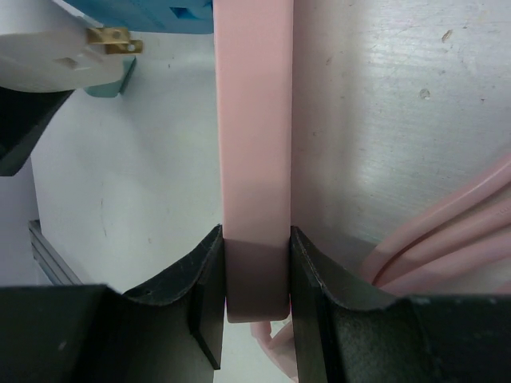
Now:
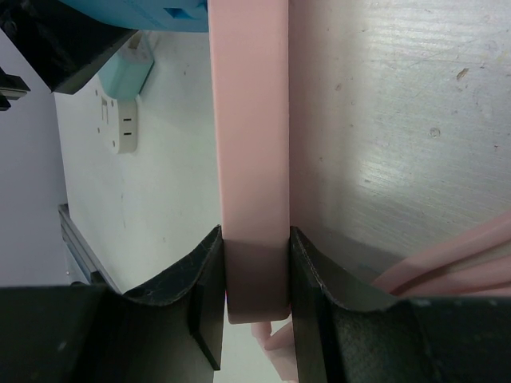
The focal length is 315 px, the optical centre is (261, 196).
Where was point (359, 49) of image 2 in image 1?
[347, 23]
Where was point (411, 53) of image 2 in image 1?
[397, 21]
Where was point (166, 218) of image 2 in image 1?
[151, 218]
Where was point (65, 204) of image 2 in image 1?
[36, 220]
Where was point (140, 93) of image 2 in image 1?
[121, 92]
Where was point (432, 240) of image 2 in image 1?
[428, 199]
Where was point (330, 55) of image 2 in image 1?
[318, 32]
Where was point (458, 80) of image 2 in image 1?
[443, 41]
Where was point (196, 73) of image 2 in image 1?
[181, 64]
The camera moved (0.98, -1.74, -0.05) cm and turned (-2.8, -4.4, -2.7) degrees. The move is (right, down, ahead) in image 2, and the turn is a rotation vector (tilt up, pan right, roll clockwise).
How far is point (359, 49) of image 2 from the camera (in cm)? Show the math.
Same point in image 1: (347, 23)
Lens distortion: small
Corrected for the turn = (347, 23) rotated by (2.8, 4.4, 2.7) degrees = (386, 3)
Shift in y = 3 − 49 = -46 px
Pixels from centre = 3 − 196 = -193 px
Depth = (focal length × move down − pixels from centre × move ahead) ÷ shift = (315 × (-1.74) − (-193) × (-0.05)) ÷ (-46) = (-548.1 − 9.65) ÷ (-46) = -557.75 ÷ (-46) = 12.1 cm
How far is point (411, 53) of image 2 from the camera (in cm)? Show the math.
Same point in image 1: (397, 21)
Lens distortion: small
Corrected for the turn = (397, 21) rotated by (2.8, 4.4, 2.7) degrees = (441, 1)
Shift in y = 1 − 53 = -52 px
Pixels from centre = 1 − 196 = -195 px
Depth = (focal length × move down − pixels from centre × move ahead) ÷ shift = (315 × (-1.74) − (-195) × (-0.05)) ÷ (-52) = (-548.1 − 9.75) ÷ (-52) = -557.85 ÷ (-52) = 10.7 cm
